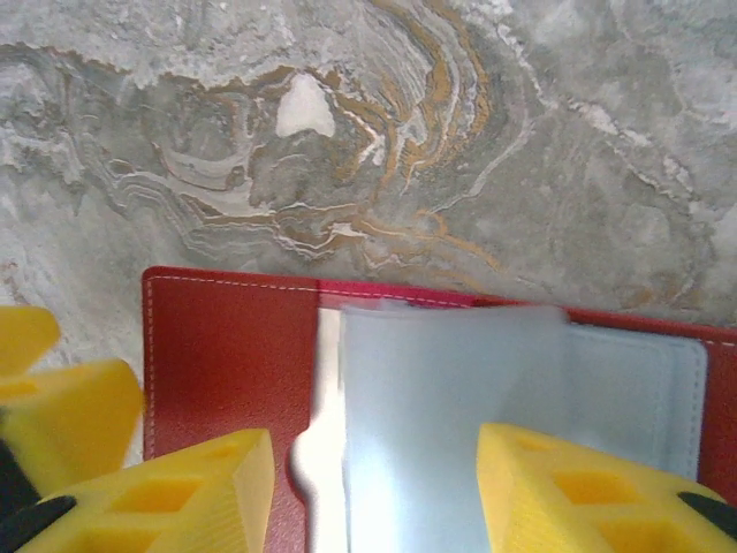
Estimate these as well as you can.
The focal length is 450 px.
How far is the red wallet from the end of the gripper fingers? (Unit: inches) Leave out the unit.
2.3

